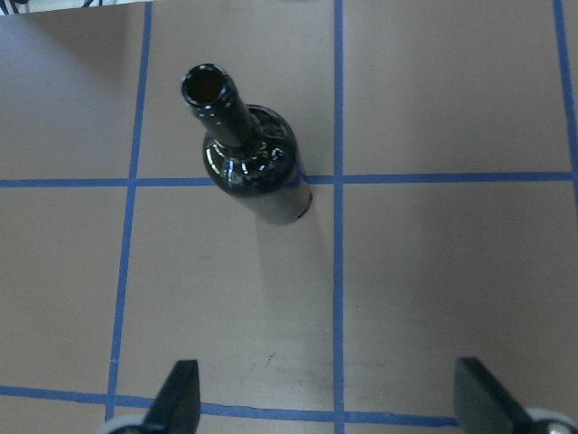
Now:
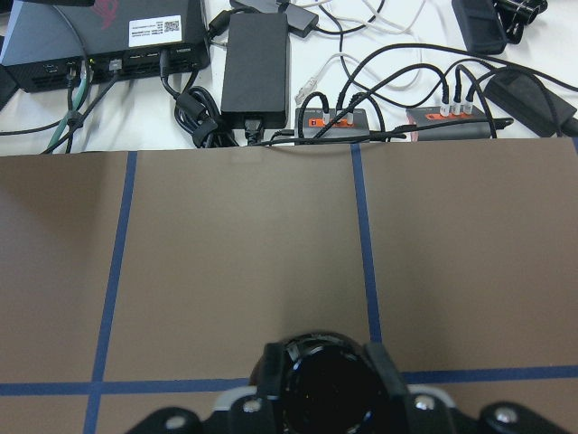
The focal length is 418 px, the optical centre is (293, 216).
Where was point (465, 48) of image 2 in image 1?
out of view
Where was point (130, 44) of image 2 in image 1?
out of view
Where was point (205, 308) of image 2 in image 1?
hidden
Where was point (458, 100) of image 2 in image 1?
out of view
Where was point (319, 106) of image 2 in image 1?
out of view
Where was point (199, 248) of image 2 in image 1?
hidden
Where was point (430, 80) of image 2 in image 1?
out of view
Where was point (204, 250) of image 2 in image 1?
hidden
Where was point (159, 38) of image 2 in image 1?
out of view
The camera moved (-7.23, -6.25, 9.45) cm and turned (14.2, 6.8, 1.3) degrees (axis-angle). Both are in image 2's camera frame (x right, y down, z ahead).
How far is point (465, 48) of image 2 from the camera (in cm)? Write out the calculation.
Same point in image 1: out of view, so can't triangulate
Depth by eye: about 59.9 cm
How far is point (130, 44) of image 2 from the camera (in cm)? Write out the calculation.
Same point in image 1: out of view, so can't triangulate
Depth by eye: about 54.3 cm
